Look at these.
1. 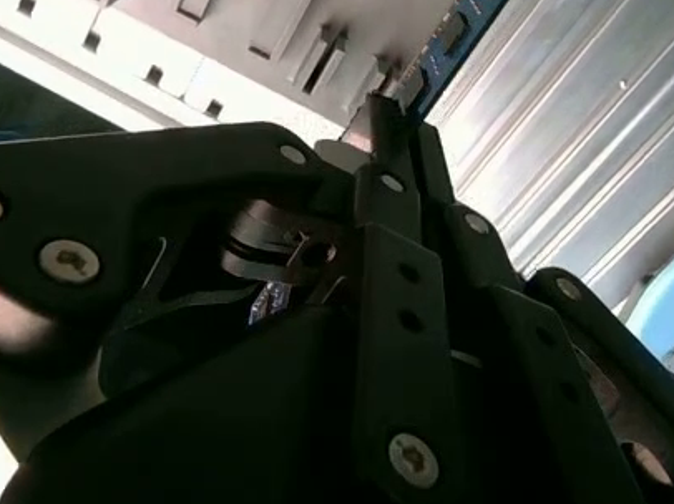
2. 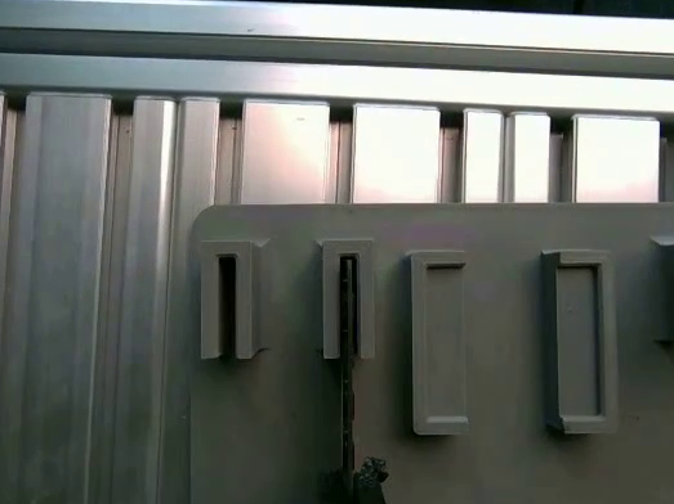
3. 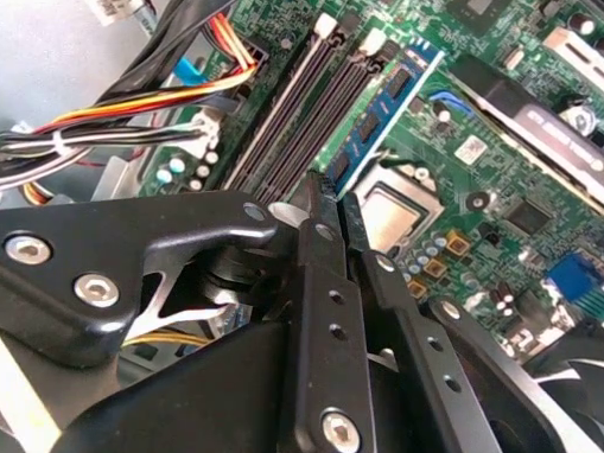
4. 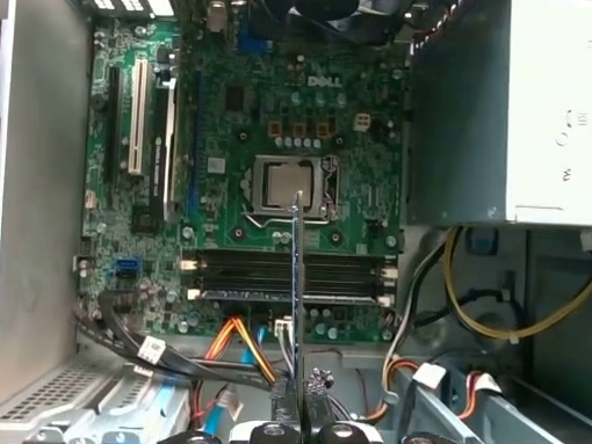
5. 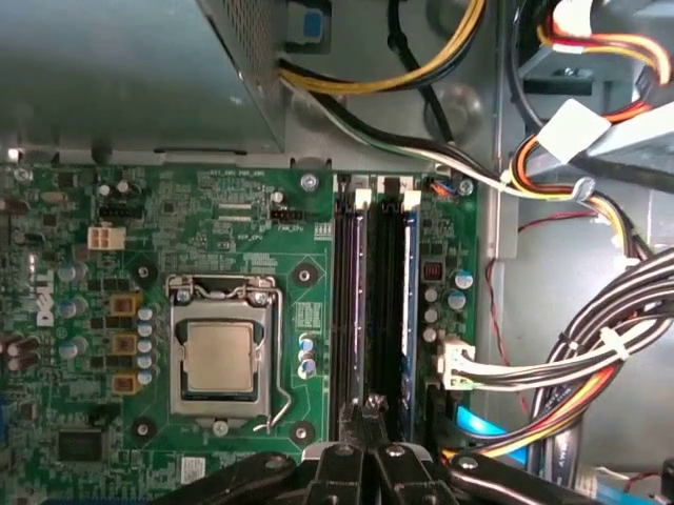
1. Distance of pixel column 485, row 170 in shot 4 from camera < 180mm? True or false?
false
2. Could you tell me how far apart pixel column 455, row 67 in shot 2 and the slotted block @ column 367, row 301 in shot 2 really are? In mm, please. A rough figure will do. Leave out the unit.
95
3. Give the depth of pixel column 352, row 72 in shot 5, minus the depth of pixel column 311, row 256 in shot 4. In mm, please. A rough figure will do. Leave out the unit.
-150
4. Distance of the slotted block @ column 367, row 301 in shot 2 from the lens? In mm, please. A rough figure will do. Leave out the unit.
152
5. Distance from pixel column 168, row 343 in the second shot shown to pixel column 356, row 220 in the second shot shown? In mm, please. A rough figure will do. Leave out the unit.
78
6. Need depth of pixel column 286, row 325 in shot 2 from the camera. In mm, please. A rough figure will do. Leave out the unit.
172
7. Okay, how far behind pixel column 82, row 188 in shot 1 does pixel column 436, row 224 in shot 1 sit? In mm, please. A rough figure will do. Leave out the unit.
45
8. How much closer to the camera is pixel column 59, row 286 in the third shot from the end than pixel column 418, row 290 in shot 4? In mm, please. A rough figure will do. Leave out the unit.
292
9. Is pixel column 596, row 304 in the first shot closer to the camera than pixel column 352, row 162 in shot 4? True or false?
true
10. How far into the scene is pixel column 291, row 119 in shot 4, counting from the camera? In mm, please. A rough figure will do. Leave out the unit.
359
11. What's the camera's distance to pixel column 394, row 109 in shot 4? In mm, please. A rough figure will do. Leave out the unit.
366
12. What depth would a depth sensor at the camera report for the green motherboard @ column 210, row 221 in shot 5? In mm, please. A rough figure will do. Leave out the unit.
194
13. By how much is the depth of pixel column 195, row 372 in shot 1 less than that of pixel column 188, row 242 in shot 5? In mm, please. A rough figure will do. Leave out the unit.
120
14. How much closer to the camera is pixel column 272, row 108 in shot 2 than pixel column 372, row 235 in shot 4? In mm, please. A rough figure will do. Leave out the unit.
180
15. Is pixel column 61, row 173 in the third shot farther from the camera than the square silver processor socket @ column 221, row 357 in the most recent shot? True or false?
true
